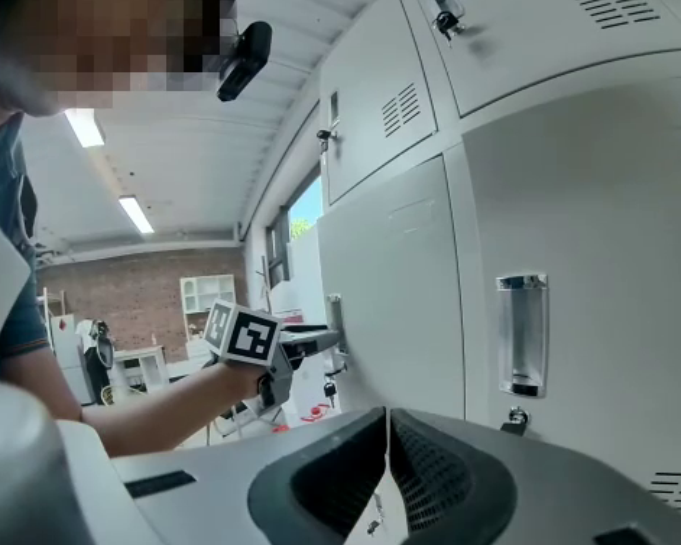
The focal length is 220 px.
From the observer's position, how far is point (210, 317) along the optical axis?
28.9 centimetres

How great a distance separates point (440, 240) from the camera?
228 mm

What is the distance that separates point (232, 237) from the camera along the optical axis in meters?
4.374

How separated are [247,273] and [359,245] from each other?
4310 mm

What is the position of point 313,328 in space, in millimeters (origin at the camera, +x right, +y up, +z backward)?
(-52, -102, -396)

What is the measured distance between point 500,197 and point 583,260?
0.092 meters

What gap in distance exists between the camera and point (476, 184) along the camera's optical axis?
0.186 m

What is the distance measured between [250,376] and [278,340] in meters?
0.062

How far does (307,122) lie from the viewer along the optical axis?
1753 millimetres

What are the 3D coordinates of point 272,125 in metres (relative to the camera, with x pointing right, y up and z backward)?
(-0.722, 1.474, -2.046)

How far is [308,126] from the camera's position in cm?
173.4

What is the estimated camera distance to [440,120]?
22.0 centimetres

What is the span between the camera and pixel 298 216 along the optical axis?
2926mm

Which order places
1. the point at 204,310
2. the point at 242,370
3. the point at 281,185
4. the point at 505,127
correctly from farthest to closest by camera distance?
the point at 204,310
the point at 281,185
the point at 242,370
the point at 505,127

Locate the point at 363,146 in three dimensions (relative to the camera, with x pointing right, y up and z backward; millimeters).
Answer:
(32, 214, -351)

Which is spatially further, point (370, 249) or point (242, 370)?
point (370, 249)

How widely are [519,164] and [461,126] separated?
0.277 feet

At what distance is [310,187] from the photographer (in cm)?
260.6

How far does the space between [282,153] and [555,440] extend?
2.629 meters

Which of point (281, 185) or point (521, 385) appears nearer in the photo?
point (521, 385)

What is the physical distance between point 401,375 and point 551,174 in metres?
0.298

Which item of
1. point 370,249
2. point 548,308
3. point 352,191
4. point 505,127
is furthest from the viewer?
point 352,191

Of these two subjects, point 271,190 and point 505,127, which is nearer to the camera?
point 505,127
